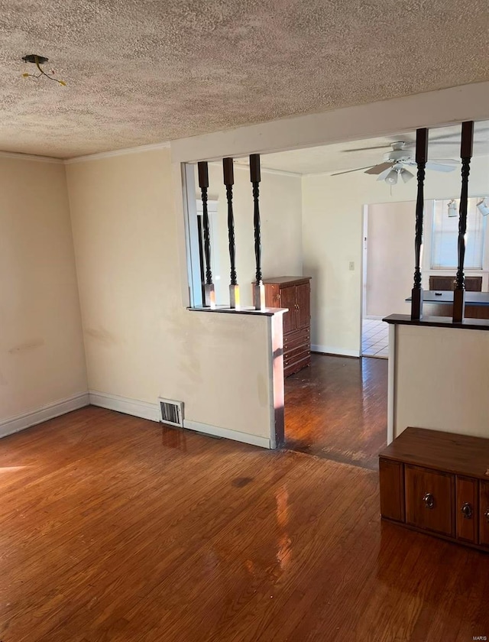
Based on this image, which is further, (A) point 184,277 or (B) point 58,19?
(A) point 184,277

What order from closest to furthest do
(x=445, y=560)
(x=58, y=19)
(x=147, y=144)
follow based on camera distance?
(x=58, y=19) → (x=445, y=560) → (x=147, y=144)

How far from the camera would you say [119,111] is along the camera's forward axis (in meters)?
2.67

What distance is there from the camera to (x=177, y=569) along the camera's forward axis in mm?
2254

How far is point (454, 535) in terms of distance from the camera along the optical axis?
234 centimetres

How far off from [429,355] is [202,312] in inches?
68.0

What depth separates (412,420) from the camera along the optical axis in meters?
2.86

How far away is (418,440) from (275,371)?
115cm

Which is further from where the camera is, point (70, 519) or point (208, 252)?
point (208, 252)

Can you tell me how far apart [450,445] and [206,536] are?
4.61 ft

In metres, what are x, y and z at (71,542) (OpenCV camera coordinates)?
(-0.92, 1.17, 2.50)

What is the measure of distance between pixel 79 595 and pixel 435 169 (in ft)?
13.7

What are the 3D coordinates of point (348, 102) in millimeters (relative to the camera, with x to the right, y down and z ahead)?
(596, -1251, 2691)

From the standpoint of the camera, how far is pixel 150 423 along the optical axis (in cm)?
411

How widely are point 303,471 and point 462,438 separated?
1.02m

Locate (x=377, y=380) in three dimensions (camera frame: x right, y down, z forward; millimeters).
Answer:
(1438, 639, 5082)

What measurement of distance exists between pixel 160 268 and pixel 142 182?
71 centimetres

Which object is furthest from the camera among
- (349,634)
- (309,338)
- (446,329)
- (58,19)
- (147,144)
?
(309,338)

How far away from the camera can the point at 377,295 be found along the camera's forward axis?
329 inches

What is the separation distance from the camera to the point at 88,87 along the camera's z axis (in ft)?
7.30

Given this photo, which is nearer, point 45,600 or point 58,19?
point 58,19

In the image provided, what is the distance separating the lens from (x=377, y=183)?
5555 millimetres

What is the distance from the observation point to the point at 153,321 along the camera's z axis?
402 cm
